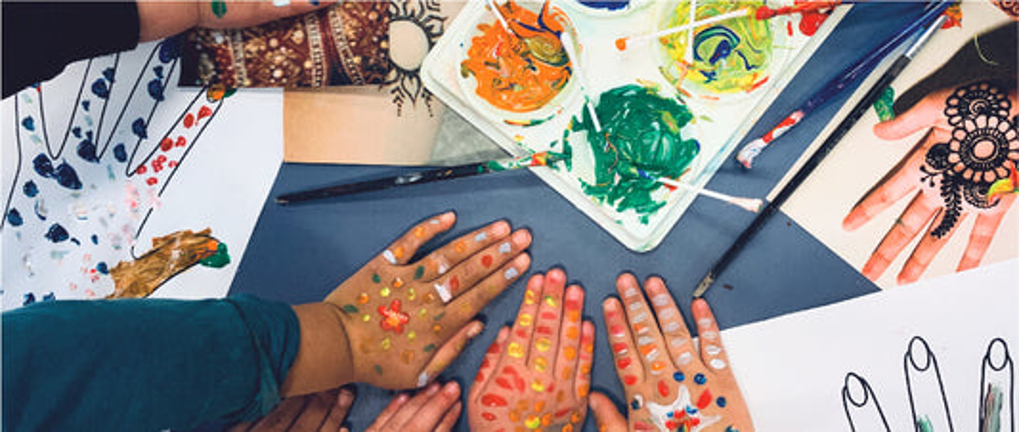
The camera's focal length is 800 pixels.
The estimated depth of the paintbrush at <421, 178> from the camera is 534 mm.
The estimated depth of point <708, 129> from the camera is 515 mm.
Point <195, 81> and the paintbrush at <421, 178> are 167 mm apart.
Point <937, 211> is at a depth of 509 mm.
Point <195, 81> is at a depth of 540 mm.
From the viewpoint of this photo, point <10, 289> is 550 mm away.
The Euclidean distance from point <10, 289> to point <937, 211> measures 619 mm.
